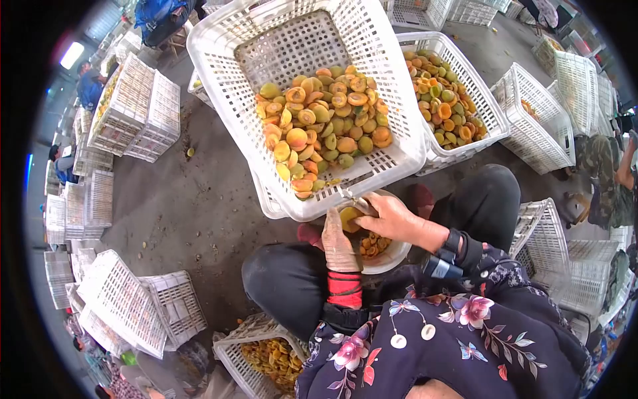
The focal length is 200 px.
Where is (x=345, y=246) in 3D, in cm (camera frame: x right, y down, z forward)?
(1.3, 7.1, 35.9)

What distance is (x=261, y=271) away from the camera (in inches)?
12.89

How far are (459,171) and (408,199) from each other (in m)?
0.29

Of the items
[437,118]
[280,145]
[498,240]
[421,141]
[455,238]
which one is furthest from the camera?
[437,118]

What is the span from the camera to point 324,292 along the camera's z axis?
0.38 meters

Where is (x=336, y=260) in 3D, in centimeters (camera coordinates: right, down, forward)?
(-0.4, 9.6, 35.3)

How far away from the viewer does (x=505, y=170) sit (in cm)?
31.7

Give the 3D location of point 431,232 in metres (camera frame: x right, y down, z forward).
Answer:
(0.151, 0.042, 0.305)

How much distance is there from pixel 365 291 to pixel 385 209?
0.19 m

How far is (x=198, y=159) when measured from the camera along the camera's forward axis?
87.6 centimetres

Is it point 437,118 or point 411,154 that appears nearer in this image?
point 411,154

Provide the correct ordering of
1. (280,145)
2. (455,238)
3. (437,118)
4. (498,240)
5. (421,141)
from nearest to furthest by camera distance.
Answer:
(455,238) → (498,240) → (421,141) → (280,145) → (437,118)

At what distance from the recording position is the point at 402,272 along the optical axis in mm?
408

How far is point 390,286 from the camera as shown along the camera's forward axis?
38.9 centimetres

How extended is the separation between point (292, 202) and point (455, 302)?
0.41m

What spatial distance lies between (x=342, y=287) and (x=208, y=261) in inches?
31.78

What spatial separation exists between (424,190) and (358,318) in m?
0.56

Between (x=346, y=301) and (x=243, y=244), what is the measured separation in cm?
65.5

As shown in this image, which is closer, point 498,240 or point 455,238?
point 455,238

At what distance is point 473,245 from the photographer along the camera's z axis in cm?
28.2

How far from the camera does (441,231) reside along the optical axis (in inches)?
12.08

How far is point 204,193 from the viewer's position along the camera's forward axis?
0.85m

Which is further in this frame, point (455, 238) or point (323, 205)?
point (323, 205)
